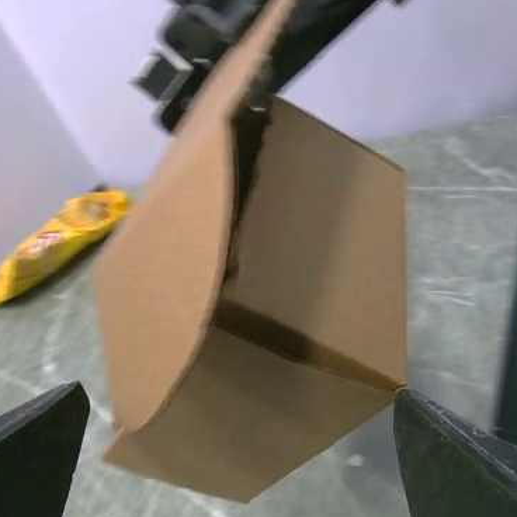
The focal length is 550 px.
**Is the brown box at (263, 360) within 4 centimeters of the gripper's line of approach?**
yep

